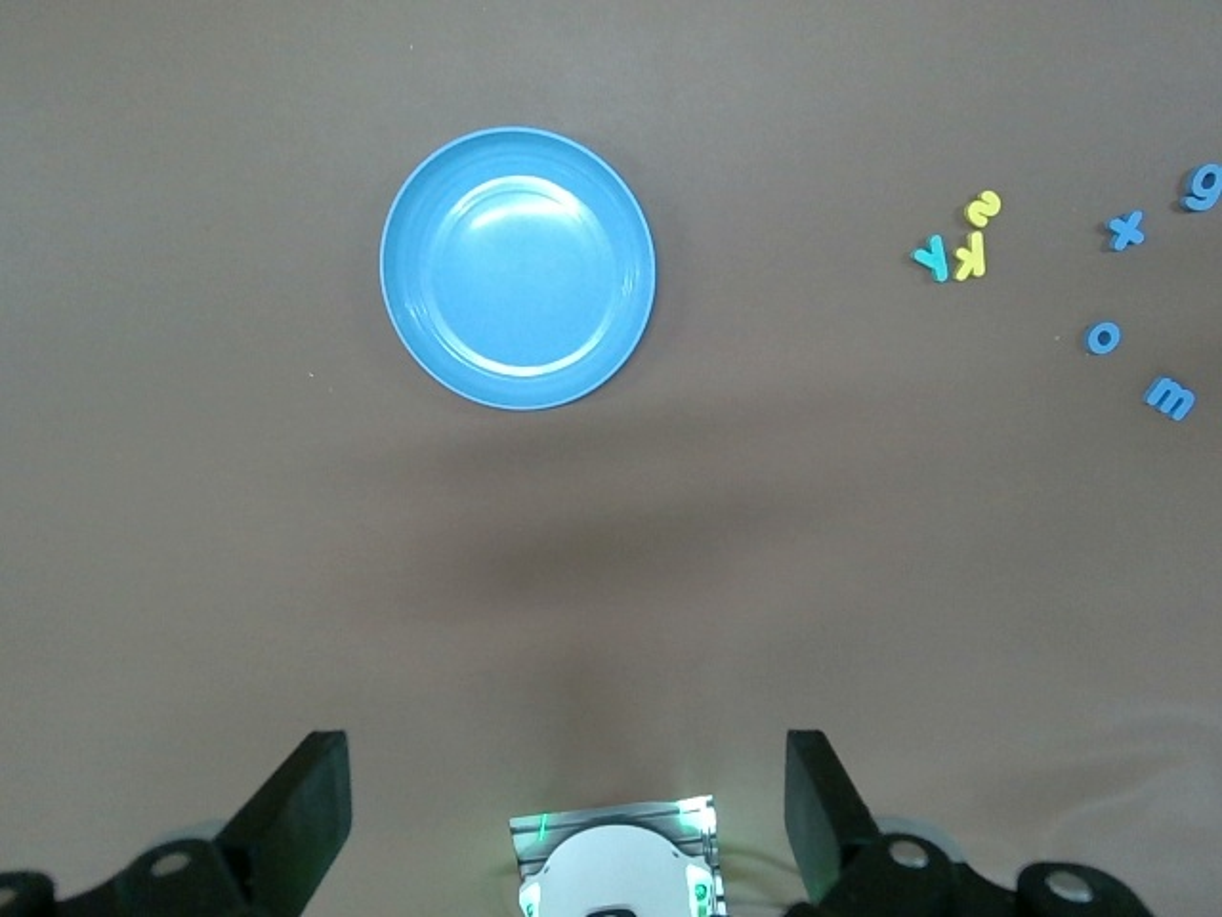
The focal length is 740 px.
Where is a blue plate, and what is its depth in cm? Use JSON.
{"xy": [520, 277], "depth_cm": 54.8}
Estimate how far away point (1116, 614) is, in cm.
65.9
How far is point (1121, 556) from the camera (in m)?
0.642
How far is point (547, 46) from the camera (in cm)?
51.1
